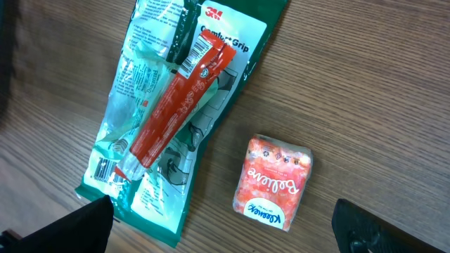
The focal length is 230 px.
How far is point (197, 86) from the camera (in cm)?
17.7
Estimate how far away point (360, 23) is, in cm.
18.3
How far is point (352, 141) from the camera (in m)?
0.196
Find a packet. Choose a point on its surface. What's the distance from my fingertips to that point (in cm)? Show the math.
Where the fingertips would meet: pixel (222, 209), depth ≈ 9.5 cm
Packet: pixel (277, 166), depth ≈ 19.0 cm
Forward = object depth - fingertip depth = 19.0 - 9.5 = 9.5 cm
Right of the fingertips ≈ 4.6 cm
Down from the fingertips ≈ -0.1 cm
Straight-line distance = √(forward² + right² + down²) = √(9.5² + 4.6² + (-0.1)²) = 10.6 cm
